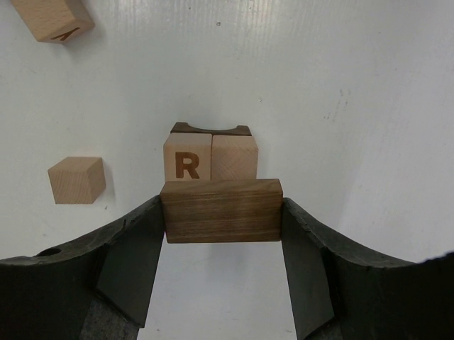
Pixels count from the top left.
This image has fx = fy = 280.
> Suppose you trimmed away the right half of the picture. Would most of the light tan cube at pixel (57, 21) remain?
yes
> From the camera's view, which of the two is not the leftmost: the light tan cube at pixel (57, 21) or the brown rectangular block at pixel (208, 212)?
the brown rectangular block
